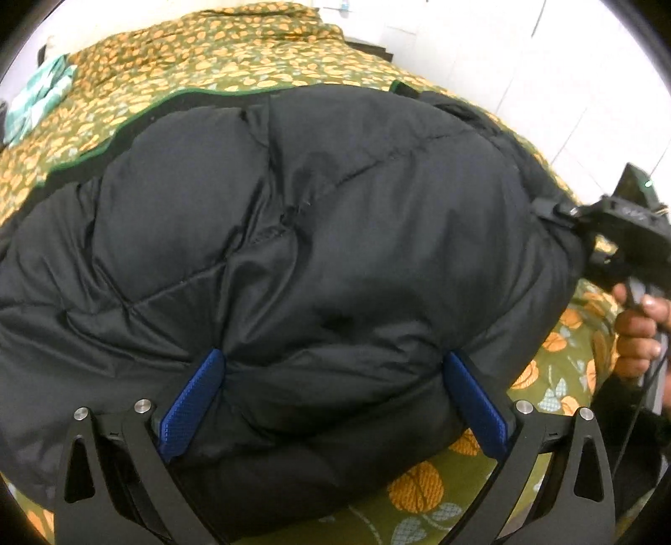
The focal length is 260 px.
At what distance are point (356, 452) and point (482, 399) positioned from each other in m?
0.047

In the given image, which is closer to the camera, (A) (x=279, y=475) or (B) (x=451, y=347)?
(A) (x=279, y=475)

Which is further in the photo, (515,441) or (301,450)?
(301,450)

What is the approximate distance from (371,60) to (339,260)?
3.012 feet

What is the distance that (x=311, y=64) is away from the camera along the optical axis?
1.660ft

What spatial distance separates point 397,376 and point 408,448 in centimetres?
3.0

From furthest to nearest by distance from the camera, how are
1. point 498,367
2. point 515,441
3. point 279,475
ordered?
point 498,367
point 279,475
point 515,441

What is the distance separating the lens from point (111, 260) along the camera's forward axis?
7.5cm

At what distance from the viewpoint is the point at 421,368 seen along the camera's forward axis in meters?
0.087

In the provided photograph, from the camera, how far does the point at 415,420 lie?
0.082 metres

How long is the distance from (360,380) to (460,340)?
43 mm

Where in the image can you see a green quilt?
[235,46]

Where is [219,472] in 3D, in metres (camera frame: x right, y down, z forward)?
(-0.040, 0.069, 0.066)

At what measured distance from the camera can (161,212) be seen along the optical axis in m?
0.077

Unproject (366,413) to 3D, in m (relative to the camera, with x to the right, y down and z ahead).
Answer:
(0.012, 0.049, 0.085)

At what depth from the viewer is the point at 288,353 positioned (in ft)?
0.282

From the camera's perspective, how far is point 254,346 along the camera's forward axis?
0.084 m

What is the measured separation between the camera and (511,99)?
80.6 cm

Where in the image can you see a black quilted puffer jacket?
[302, 235]
